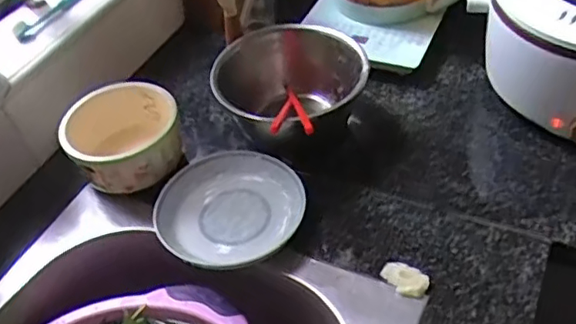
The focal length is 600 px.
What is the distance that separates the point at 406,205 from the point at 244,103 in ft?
0.75

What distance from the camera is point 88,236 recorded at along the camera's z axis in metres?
0.66

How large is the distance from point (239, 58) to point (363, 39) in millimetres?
179

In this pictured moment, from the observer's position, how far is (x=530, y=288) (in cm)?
56.1

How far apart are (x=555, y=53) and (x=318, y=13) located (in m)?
0.37

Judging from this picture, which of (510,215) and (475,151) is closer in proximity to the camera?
(510,215)

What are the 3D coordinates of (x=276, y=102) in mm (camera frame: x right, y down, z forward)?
(-15, -73, 745)

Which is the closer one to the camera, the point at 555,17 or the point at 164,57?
the point at 555,17

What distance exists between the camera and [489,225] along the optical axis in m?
0.60

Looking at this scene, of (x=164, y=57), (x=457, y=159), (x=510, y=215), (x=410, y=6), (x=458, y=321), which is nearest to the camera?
(x=458, y=321)

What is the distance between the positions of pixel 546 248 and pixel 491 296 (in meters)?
0.08

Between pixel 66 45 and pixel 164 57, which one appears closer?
pixel 66 45

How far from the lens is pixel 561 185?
640mm

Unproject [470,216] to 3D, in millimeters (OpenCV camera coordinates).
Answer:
(187, 56, 616)

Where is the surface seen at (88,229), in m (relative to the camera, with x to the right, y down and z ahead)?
(-0.221, 0.075, 0.664)

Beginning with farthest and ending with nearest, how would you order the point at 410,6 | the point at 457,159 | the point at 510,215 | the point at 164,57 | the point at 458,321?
1. the point at 164,57
2. the point at 410,6
3. the point at 457,159
4. the point at 510,215
5. the point at 458,321

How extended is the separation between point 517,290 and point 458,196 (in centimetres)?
12.1

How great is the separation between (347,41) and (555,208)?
28.9cm

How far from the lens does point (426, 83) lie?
2.610 ft

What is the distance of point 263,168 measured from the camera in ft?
2.16

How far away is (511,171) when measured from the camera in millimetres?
662

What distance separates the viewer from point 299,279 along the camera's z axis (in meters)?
0.58

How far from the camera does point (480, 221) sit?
61.1 cm
